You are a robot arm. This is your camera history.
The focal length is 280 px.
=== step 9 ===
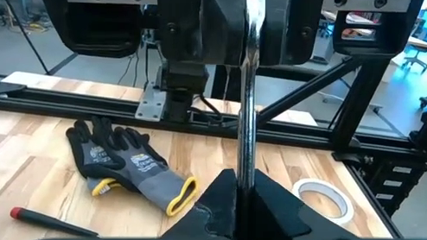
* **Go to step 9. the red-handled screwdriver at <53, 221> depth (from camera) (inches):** 13
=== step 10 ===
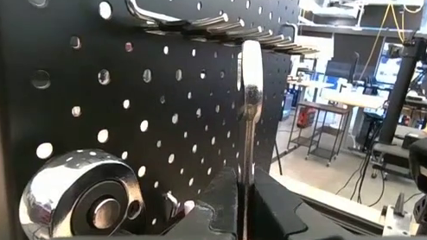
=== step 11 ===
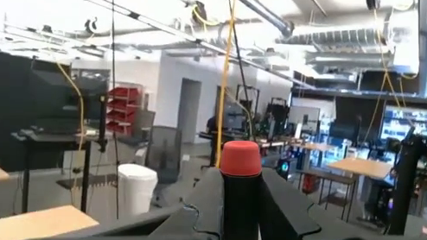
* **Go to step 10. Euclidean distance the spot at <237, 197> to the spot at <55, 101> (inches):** 3
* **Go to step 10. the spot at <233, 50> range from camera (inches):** 8
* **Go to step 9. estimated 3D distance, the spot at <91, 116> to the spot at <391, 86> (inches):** 175
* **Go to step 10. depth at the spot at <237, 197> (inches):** 3
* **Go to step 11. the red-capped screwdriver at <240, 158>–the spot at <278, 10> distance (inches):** 183
